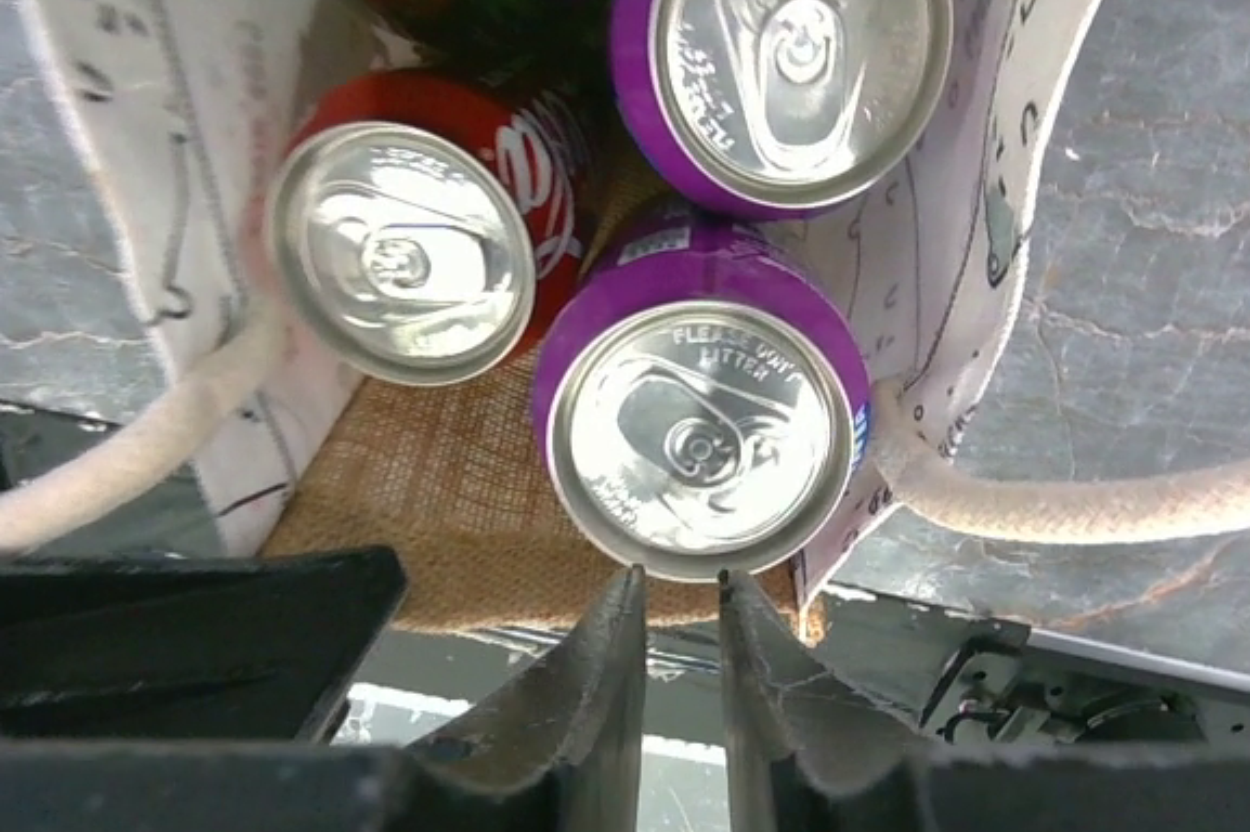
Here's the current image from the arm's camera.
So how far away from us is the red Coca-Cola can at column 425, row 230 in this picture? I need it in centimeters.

16 cm

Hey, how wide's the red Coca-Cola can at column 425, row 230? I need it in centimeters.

6 cm

